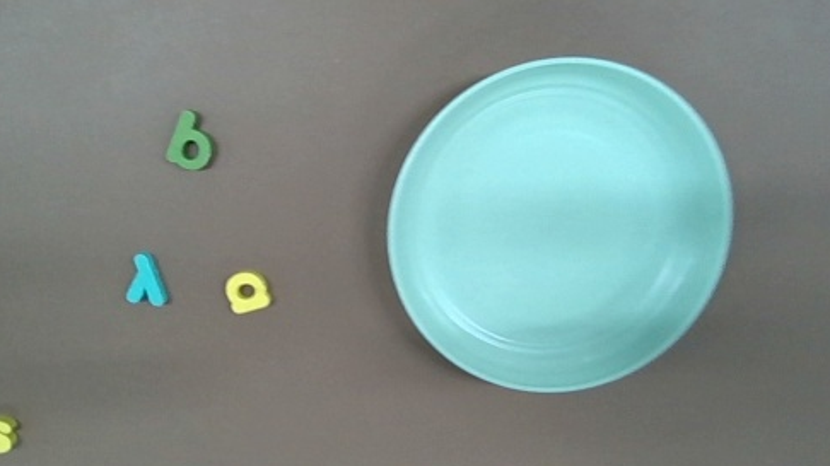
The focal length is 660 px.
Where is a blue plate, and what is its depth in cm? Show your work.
Position in the image: (561, 207)
Opposite edges: (388, 224), (730, 224)
Size in pixels = 730 - 388 = 342 px
Actual size ≈ 19.8 cm
Distance = focal length · actual size / size in pixels = 660 · 19.8 / 342 = 38.2 cm
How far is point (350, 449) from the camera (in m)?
0.450
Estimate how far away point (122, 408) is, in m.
0.445
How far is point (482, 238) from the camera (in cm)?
40.6
